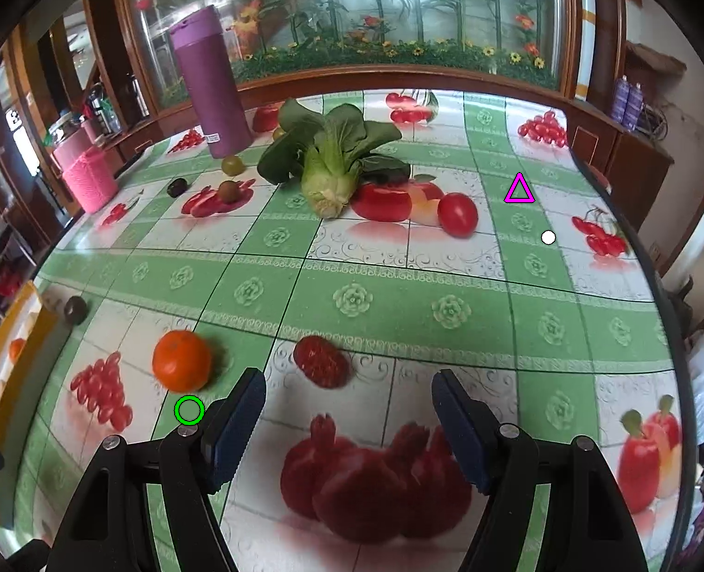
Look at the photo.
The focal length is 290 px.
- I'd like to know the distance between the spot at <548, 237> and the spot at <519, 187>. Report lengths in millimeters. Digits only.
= 72
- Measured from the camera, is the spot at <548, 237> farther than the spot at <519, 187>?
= no
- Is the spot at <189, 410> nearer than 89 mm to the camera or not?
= no
